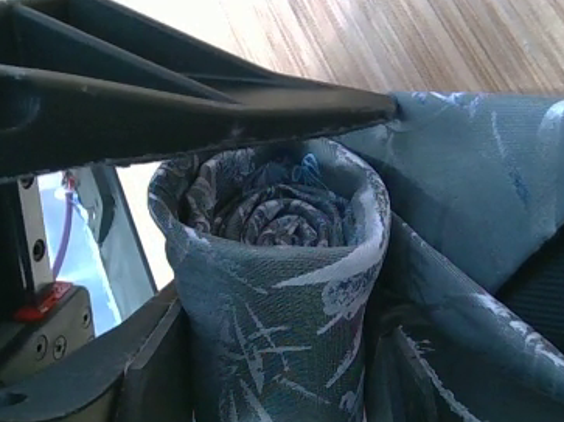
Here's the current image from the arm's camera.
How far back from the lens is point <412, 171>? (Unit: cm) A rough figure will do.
~12 centimeters
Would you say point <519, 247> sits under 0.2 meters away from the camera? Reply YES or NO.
YES
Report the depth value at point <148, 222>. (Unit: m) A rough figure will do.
~0.36 meters
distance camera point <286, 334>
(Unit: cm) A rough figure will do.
~10 centimeters
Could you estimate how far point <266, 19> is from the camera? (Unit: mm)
~179 millimeters
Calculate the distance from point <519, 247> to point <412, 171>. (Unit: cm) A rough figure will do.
~3 centimeters
